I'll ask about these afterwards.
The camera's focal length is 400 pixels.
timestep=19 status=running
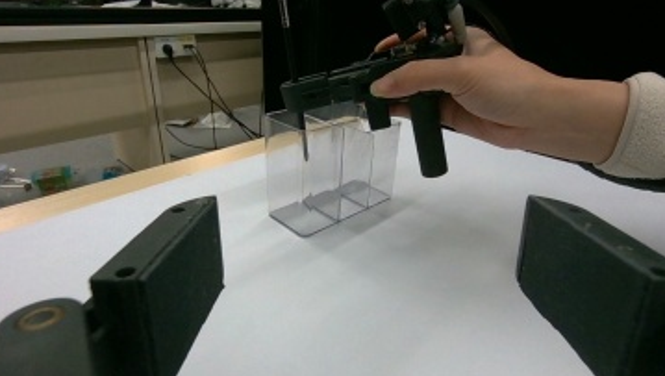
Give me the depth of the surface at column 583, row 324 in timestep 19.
Roughly 7.8 cm.
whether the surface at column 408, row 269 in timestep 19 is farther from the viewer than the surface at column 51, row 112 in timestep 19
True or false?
false
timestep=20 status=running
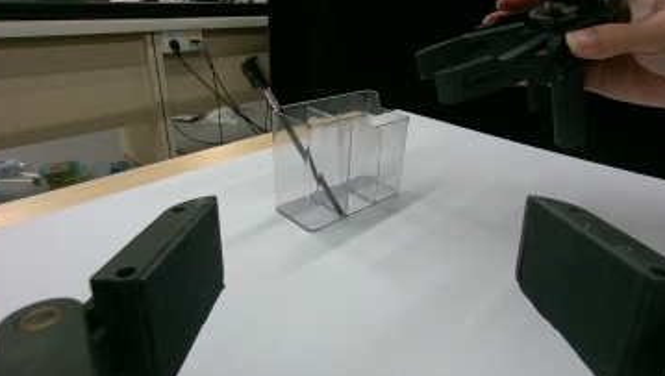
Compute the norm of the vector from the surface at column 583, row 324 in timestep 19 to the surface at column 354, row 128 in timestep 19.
The distance is about 29.3 cm.
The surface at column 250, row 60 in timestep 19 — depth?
184.0 cm.
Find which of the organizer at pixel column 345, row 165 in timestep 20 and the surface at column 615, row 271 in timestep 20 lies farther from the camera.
The organizer at pixel column 345, row 165 in timestep 20 is more distant.
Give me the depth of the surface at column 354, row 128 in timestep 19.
The depth is 35.8 cm.
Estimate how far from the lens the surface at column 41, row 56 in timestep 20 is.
Somewhere near 131.8 cm.
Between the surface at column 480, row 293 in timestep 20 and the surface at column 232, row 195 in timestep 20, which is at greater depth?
Looks like the surface at column 232, row 195 in timestep 20.
